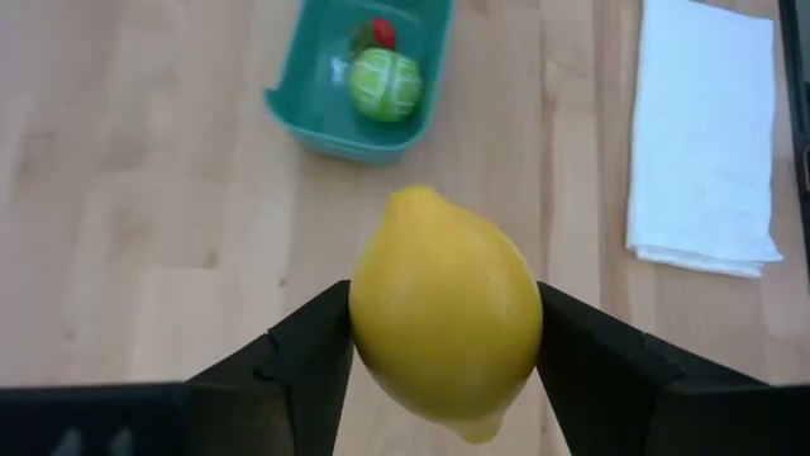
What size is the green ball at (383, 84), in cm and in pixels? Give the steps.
True size ≈ 5.1 cm
Endpoints: (350, 68), (418, 102)
Size in the image = √((418 - 350)² + (102 - 68)²) = 76 px
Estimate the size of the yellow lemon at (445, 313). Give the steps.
True size ≈ 4.3 cm
Endpoints: (358, 263), (534, 364)
Size in the image = √((534 - 358)² + (364 - 263)²) = 203 px
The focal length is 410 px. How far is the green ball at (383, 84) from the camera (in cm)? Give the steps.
Depth = focal length · true size / size in the image = 410 · 5.1 / 76 = 27.5 cm
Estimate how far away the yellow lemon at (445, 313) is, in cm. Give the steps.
Depth = focal length · true size / size in the image = 410 · 4.3 / 203 = 8.7 cm
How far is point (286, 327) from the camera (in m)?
0.078
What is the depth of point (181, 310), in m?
0.273
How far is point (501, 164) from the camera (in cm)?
31.8
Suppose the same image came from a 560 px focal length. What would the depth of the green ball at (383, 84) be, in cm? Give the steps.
Depth = focal length · true size / size in the image = 560 · 5.1 / 76 = 37.6 cm
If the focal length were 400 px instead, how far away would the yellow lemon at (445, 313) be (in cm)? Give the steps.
Depth = focal length · true size / size in the image = 400 · 4.3 / 203 = 8.5 cm
